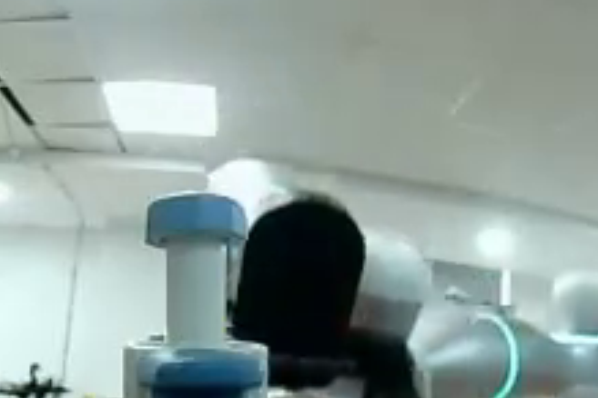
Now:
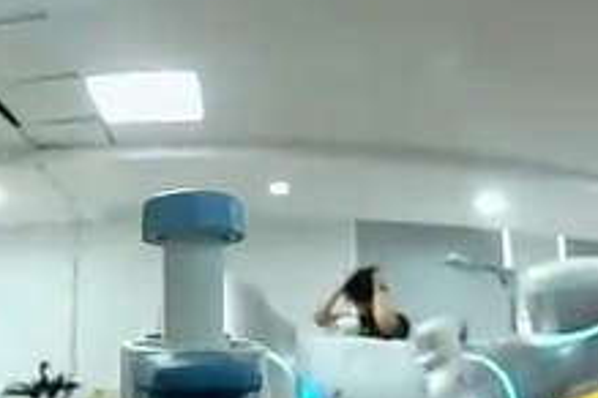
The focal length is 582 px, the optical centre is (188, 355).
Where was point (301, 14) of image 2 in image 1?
[324, 39]
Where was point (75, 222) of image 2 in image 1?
[77, 227]
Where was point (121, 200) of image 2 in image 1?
[125, 209]
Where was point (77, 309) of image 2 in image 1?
[72, 314]
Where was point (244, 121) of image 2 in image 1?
[256, 139]
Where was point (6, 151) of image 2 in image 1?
[17, 149]
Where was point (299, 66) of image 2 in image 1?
[316, 90]
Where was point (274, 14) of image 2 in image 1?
[297, 36]
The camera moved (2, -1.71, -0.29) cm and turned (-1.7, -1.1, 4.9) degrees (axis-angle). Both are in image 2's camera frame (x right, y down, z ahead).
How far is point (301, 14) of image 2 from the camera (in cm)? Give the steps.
Match in image 1: (324, 39)
Lens distortion: too large to triangulate
Depth ≈ 216.6 cm
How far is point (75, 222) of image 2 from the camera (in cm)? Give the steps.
Match in image 1: (77, 227)
Lens distortion: small
With the camera's turn undone = (77, 227) rotated by (1.7, 1.1, -4.9) degrees = (77, 219)
Shift in y = 219 − 222 = -3 px, too small to triangulate
Depth ≈ 538.1 cm
